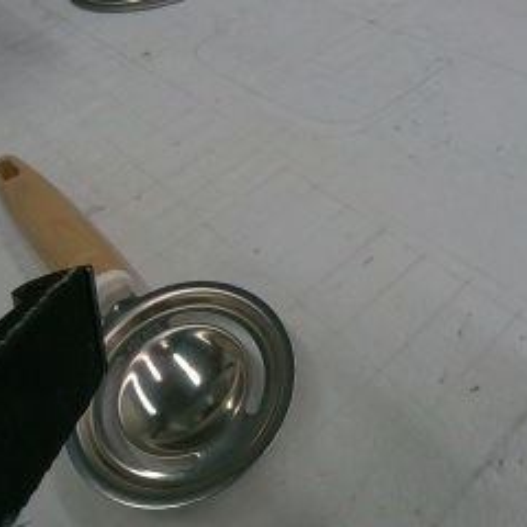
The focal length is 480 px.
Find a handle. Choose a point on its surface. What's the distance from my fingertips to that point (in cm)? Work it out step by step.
Where the fingertips would meet: at (313, 290), depth ≈ 11.2 cm
Handle: at (69, 240), depth ≈ 18.1 cm
Ahead = object depth − fingertip depth = 18.1 − 11.2 = 6.9 cm
Right of the fingertips ≈ -8.7 cm
Down from the fingertips ≈ -1.5 cm
Distance = √(ahead² + right² + down²) = √(6.9² + (-8.7)² + (-1.5)²) = 11.2 cm
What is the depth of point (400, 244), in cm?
18.6
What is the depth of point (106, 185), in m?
0.23
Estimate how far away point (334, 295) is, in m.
0.17
